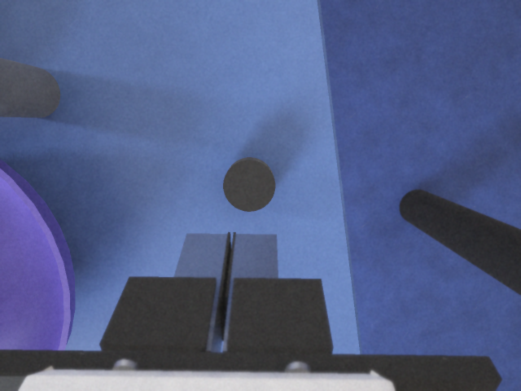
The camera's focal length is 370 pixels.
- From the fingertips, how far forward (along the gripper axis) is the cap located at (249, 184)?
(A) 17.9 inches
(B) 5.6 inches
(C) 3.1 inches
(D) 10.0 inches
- C
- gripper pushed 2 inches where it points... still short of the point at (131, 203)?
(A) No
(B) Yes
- B
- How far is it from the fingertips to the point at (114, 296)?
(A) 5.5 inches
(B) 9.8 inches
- A
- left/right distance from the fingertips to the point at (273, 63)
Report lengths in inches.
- 0.6 inches right.
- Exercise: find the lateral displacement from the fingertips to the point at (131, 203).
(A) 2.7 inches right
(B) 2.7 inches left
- B
